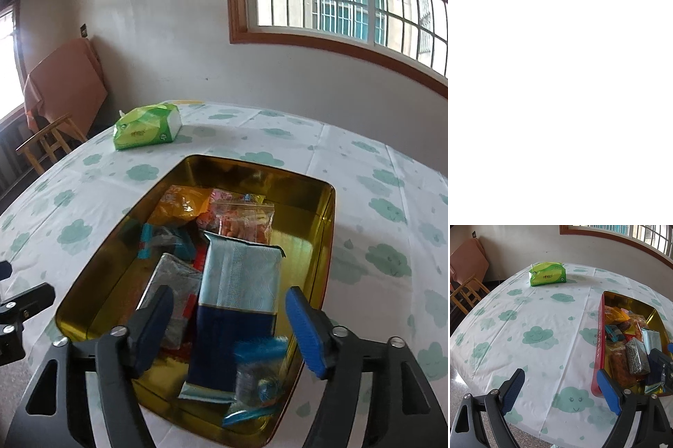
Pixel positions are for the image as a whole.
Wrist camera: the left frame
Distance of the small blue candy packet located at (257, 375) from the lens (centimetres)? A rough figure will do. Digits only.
10
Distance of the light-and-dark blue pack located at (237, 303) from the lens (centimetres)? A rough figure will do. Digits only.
13
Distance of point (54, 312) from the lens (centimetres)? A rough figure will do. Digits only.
16
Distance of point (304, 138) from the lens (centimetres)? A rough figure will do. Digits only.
38
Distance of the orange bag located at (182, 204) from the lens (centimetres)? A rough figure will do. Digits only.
21
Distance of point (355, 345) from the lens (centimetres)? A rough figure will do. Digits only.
6
